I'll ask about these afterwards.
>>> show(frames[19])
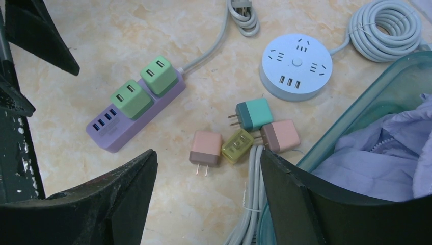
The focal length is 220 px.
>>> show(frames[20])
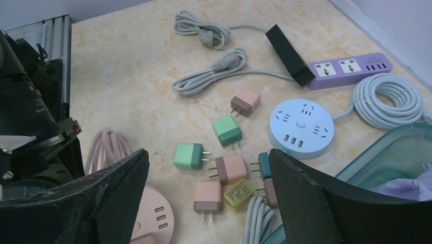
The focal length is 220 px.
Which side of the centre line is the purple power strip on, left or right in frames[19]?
left
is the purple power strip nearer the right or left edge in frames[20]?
right
